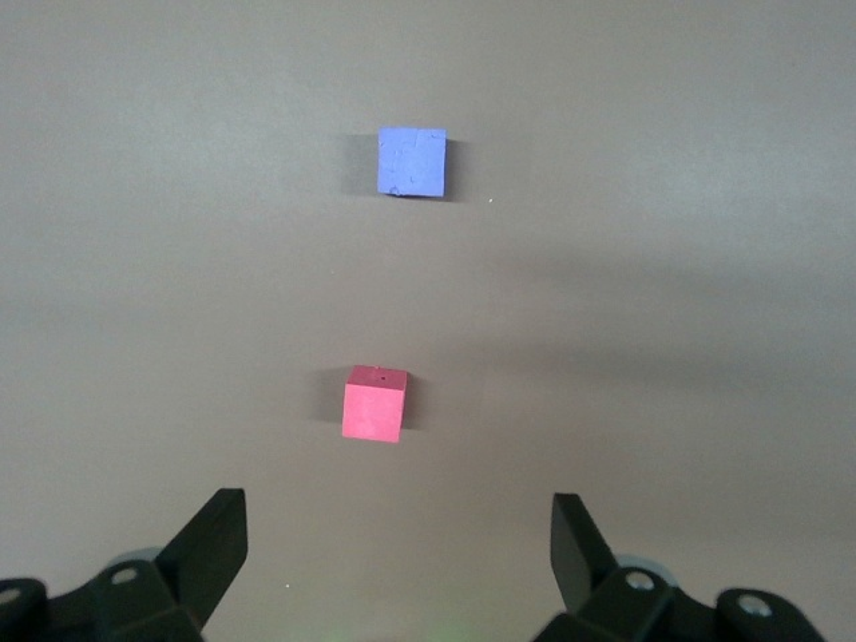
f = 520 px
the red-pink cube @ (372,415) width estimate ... 61 millimeters
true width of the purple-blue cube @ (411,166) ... 60 millimeters
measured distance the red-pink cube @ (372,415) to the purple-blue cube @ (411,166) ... 250 millimeters
